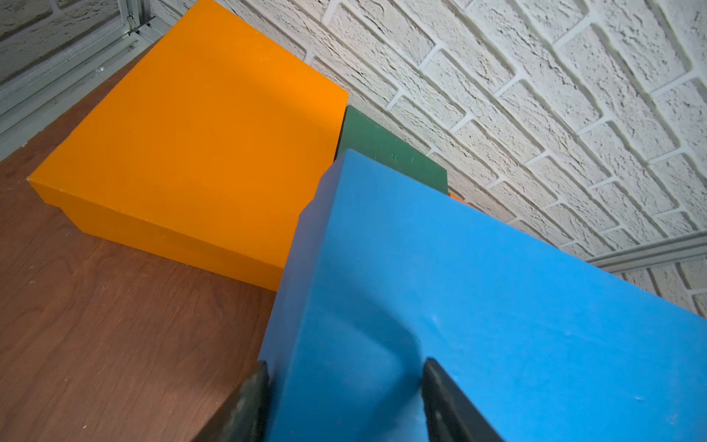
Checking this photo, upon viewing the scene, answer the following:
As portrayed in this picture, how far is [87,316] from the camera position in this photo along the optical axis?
0.27 meters

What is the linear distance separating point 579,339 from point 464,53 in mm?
430

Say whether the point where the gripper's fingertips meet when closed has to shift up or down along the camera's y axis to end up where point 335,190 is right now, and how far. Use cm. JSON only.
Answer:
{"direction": "up", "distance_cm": 6.4}

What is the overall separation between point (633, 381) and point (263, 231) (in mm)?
302

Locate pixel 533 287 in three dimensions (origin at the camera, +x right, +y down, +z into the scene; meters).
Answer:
(0.093, 0.029, 0.124)

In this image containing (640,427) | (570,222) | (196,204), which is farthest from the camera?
(570,222)

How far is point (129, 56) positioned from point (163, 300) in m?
0.39

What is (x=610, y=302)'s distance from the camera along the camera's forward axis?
143 mm

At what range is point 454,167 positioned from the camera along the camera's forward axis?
0.58m

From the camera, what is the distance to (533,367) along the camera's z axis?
11.1 cm

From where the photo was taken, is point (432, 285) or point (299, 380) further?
point (432, 285)

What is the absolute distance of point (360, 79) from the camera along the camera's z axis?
1.556 feet

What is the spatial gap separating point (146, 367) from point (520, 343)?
1.207 feet

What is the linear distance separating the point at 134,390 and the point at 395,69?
0.57 m

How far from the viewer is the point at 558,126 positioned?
0.46 m

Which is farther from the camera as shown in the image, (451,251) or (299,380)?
(451,251)

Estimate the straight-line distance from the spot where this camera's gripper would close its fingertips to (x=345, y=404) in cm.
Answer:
1.5

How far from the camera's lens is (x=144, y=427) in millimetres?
266

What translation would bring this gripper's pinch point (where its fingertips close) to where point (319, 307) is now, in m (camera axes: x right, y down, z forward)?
(-0.010, -0.024, -0.010)

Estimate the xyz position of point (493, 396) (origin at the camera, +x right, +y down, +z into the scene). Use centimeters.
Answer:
(5.9, 6.5, 10.0)

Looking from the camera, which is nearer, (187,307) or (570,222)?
(187,307)

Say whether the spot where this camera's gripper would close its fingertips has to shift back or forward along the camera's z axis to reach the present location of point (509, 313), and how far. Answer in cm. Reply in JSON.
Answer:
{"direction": "forward", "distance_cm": 1.9}

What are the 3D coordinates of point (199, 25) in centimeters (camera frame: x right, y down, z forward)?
(-19.9, -25.1, 33.0)

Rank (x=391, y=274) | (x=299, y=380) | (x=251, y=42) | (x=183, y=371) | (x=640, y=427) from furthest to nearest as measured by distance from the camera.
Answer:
1. (x=251, y=42)
2. (x=183, y=371)
3. (x=640, y=427)
4. (x=391, y=274)
5. (x=299, y=380)

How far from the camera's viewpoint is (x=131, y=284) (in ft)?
0.99

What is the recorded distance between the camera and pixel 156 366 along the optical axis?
0.29 metres

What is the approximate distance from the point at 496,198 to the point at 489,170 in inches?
3.78
